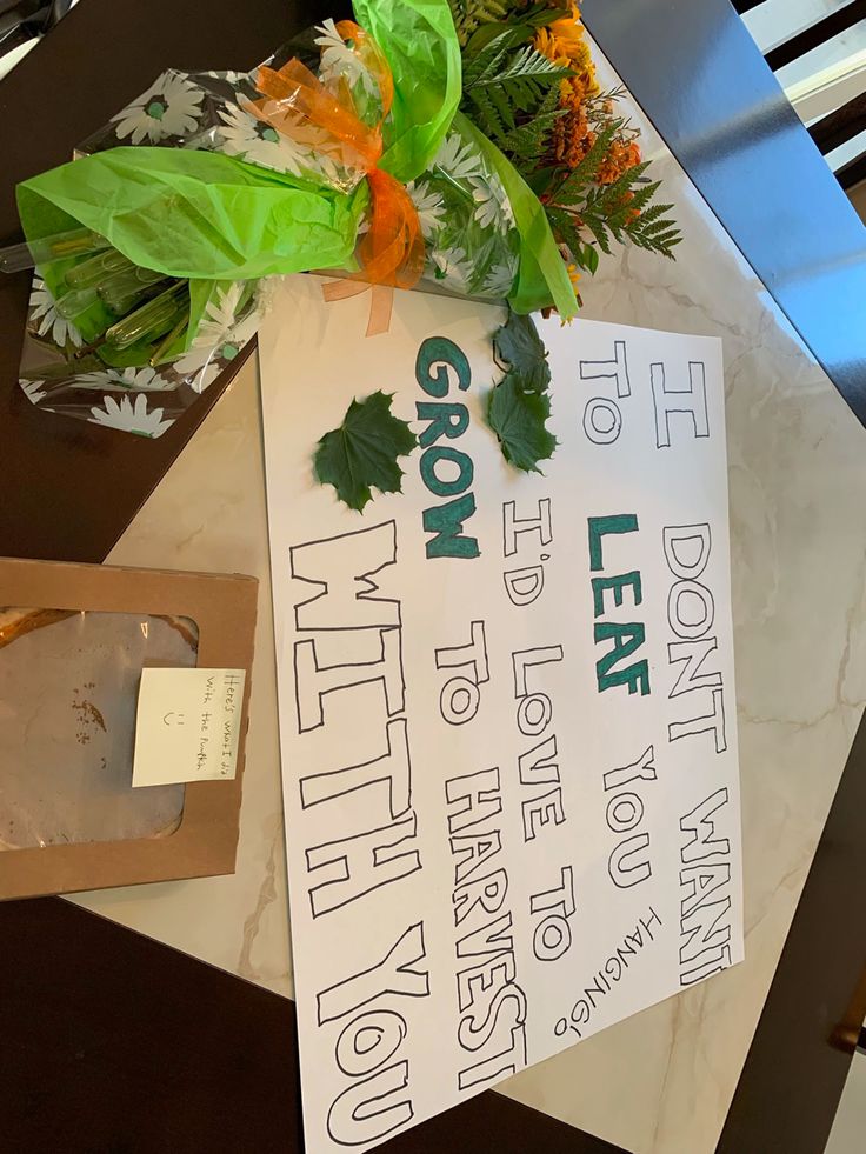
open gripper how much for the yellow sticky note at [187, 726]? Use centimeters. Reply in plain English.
The span of the yellow sticky note at [187, 726] from edge to edge is 7.5 cm.
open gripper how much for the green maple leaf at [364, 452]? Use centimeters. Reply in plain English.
The span of the green maple leaf at [364, 452] from edge to edge is 6.5 cm.
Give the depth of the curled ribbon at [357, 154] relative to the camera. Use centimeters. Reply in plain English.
The distance between the lens and the curled ribbon at [357, 154] is 83.7 cm.
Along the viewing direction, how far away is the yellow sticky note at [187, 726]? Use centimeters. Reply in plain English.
The estimated depth of the yellow sticky note at [187, 726] from the camera is 86.3 cm.
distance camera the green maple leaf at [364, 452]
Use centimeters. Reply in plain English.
The green maple leaf at [364, 452] sits 96.3 cm from the camera.
